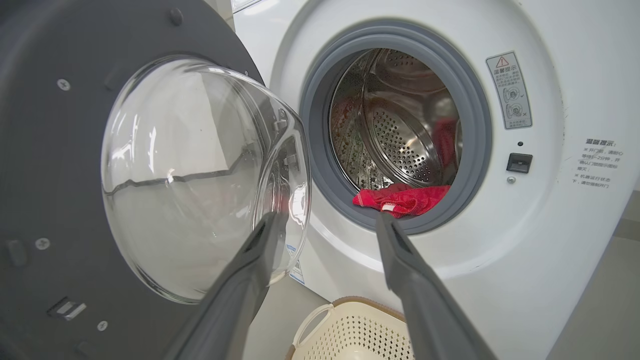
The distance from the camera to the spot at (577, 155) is 23.2 centimeters.
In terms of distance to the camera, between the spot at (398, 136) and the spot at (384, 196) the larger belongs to the spot at (398, 136).
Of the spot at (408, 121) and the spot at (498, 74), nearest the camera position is the spot at (498, 74).
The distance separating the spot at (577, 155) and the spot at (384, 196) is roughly 33.9 centimeters.
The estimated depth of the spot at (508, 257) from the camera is 31.7 centimeters.
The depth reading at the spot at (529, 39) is 23.0 centimeters.
